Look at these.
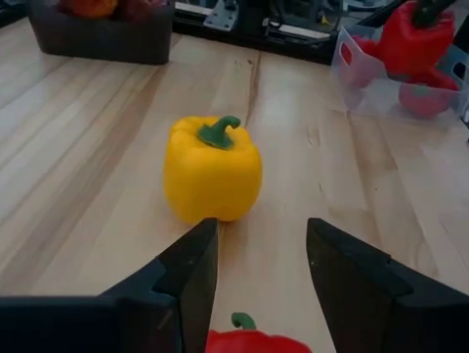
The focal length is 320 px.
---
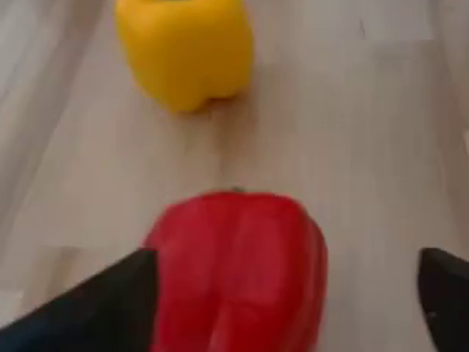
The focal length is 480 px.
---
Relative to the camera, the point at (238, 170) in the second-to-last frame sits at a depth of 21.4 centimetres.
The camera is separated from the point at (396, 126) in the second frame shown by 27.5 centimetres.
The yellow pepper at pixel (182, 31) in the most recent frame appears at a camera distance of 24.5 centimetres.
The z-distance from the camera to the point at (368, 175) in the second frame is 25.9 centimetres.
